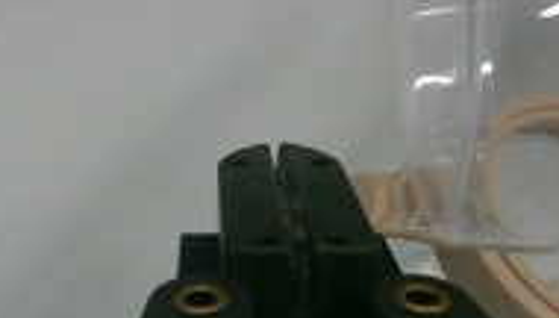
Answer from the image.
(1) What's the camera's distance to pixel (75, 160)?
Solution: About 251 mm.
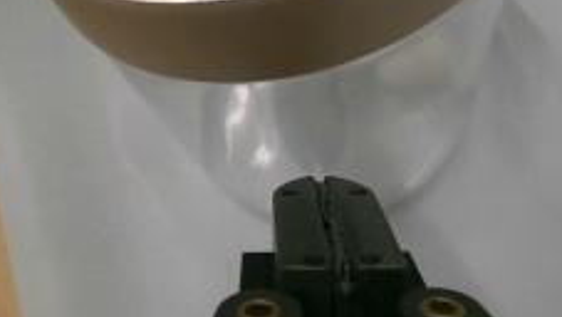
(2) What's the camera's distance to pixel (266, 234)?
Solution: About 140 mm.
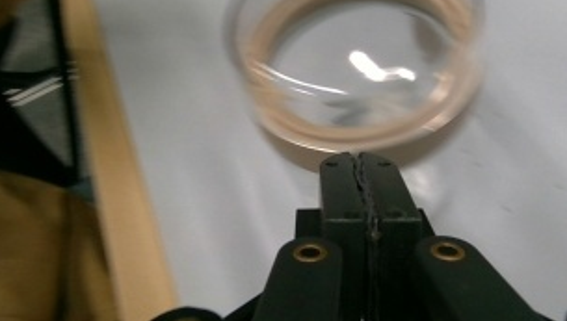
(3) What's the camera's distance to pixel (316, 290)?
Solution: About 61 mm.
